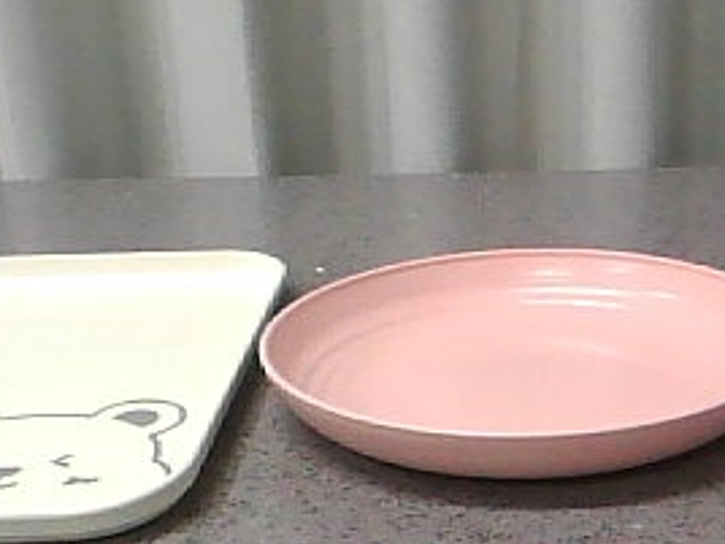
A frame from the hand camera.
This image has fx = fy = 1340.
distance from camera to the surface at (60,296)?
61.9 cm or so.

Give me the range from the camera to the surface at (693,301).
52.3 cm.

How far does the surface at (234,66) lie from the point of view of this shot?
85.4 cm.

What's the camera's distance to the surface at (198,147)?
Depth: 88.6 cm.

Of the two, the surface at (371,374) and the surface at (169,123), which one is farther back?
The surface at (169,123) lies farther out.

